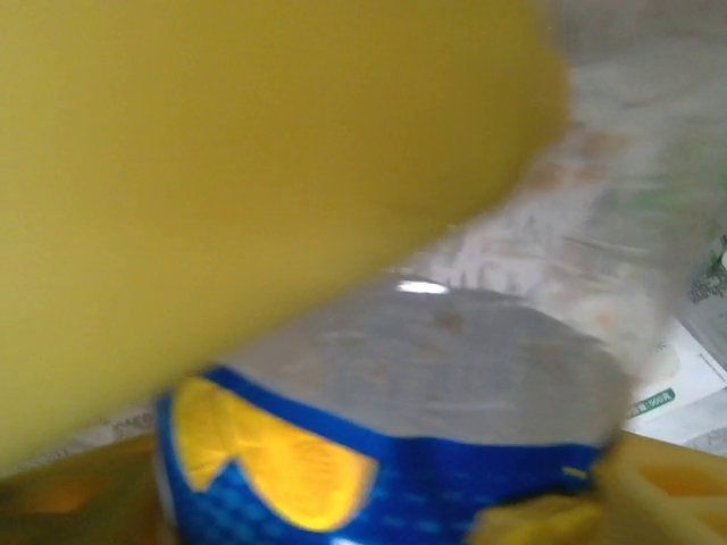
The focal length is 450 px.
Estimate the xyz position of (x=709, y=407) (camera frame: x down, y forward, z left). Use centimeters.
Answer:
(6.8, 22.0, -17.2)

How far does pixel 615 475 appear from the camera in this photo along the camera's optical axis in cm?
6.8

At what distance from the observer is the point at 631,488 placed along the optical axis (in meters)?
0.06

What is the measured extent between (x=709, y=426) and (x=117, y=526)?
0.26 m

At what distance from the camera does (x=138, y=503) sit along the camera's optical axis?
0.225ft

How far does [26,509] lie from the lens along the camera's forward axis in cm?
6.3

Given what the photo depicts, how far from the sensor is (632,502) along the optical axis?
64 mm

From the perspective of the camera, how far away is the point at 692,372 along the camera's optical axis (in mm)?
231

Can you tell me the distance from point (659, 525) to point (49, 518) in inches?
3.22

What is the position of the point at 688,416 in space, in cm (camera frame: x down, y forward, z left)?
(7.3, 22.3, -16.4)

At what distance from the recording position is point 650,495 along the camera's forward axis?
0.06 meters

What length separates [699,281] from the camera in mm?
291

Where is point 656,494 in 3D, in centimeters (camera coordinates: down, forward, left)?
(3.1, 6.1, -4.0)

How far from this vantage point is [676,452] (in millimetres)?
73
